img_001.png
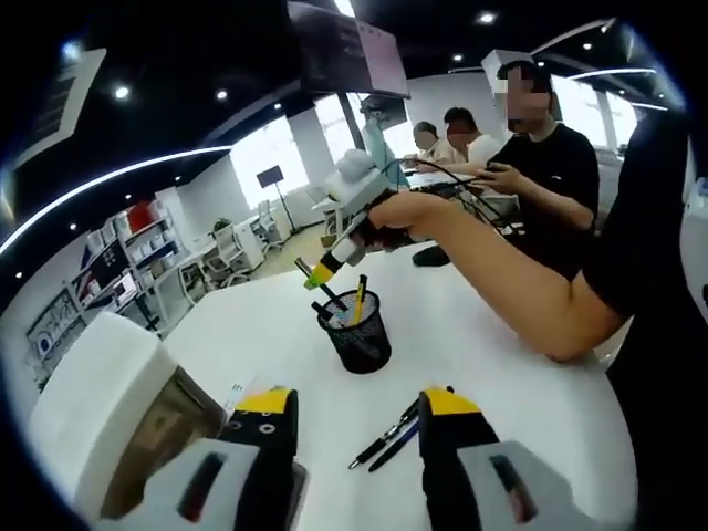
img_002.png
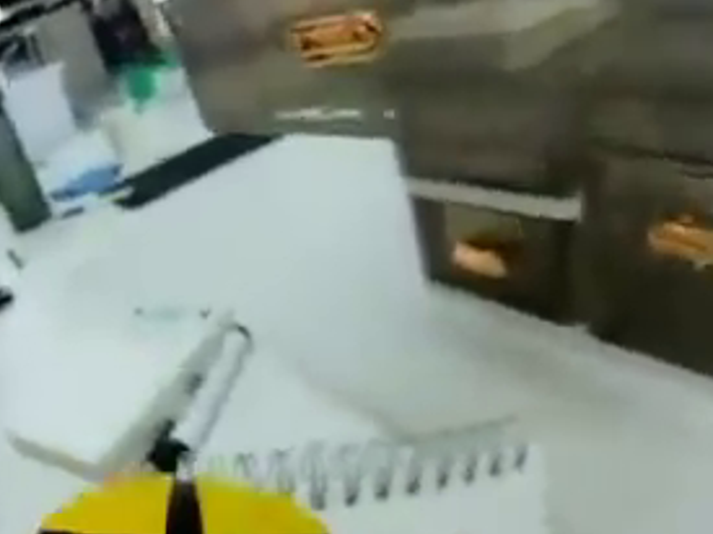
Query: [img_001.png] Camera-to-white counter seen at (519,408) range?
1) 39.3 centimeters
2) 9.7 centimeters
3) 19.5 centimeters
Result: 3) 19.5 centimeters
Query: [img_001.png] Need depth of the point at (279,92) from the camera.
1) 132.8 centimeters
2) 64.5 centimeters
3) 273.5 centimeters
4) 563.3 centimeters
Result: 3) 273.5 centimeters
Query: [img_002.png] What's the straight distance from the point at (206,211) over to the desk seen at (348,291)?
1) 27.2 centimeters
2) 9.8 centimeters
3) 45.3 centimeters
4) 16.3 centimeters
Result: 1) 27.2 centimeters
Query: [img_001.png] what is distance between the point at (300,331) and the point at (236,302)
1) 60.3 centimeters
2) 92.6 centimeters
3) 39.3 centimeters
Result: 3) 39.3 centimeters
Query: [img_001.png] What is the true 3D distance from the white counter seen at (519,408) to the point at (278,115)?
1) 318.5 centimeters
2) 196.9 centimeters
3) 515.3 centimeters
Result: 3) 515.3 centimeters
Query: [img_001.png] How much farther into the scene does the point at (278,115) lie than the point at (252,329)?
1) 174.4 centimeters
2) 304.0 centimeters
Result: 2) 304.0 centimeters
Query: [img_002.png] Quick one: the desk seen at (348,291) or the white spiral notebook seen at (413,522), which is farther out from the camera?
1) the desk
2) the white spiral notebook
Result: 1) the desk
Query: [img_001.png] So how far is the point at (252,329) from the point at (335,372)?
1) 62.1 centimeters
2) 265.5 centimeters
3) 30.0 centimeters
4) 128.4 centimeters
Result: 3) 30.0 centimeters
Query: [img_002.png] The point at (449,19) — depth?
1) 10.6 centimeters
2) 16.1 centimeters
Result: 1) 10.6 centimeters
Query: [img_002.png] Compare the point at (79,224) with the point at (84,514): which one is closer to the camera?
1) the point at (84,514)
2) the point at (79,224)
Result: 1) the point at (84,514)
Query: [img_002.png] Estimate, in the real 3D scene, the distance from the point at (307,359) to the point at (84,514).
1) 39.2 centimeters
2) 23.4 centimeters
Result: 2) 23.4 centimeters
